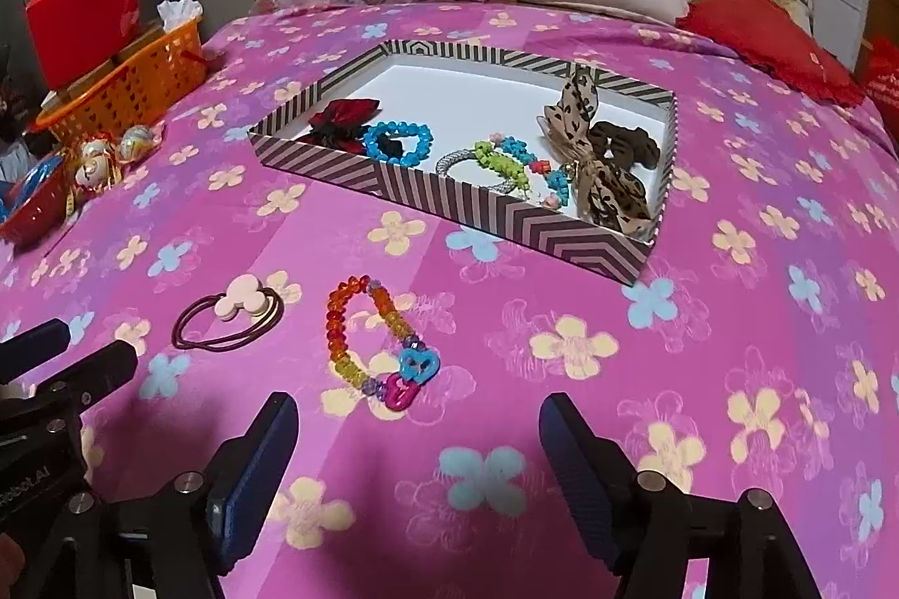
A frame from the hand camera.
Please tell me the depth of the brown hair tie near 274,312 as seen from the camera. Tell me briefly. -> Estimated at 23.9 centimeters.
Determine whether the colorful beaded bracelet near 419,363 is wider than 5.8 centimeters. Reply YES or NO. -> NO.
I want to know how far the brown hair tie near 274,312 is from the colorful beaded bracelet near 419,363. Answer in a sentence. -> I get 9.9 centimeters.
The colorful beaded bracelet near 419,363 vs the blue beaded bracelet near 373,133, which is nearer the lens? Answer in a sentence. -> I'd say the colorful beaded bracelet.
